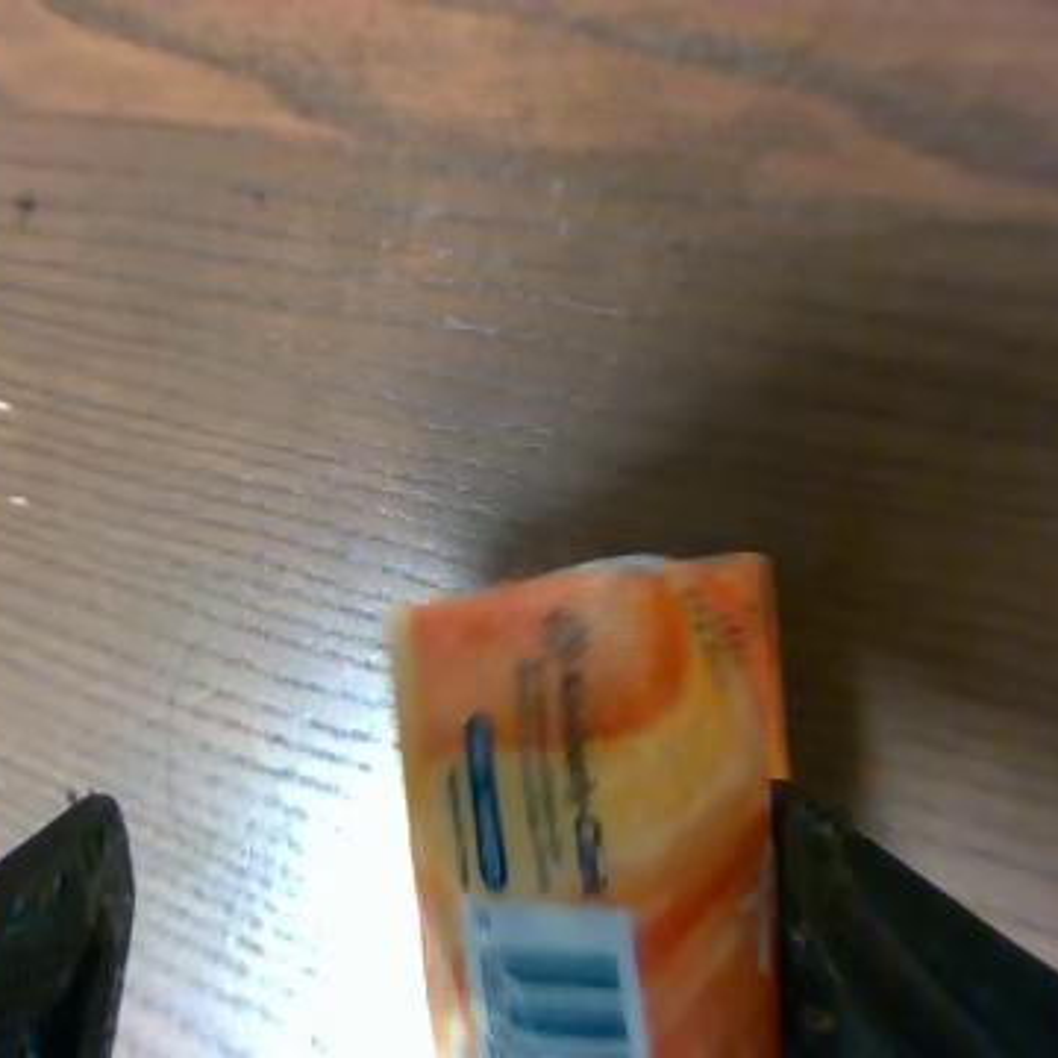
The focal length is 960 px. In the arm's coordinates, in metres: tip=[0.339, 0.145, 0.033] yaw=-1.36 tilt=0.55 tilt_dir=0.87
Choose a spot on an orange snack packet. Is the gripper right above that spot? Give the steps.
Orange snack packet: at (589, 680)
Spot straight below the gripper: (531, 768)
Offset right in the picture ≈ 0.018 m
Offset up in the picture ≈ 0.022 m
Picture right, in the arm's axes = (cos(yaw), sin(yaw)) = (cos(-1.36), sin(-1.36)) = (0.209, -0.978)
Picture up, in the arm's axes = (-sin(yaw), cos(yaw)) = (0.978, 0.209)
Move = offset right × picture right + offset up × picture up = 0.018 × (0.209, -0.978) + 0.022 × (0.978, 0.209) = (0.025, -0.013) m
Goal = tip + move = (0.339, 0.145) + (0.025, -0.013) = (0.364, 0.132) m
Distance to move = √(0.025² + (-0.013)²) = 0.028 m
Lined up (within 0.02 m)? 0.028 ≥ 0.02, so no
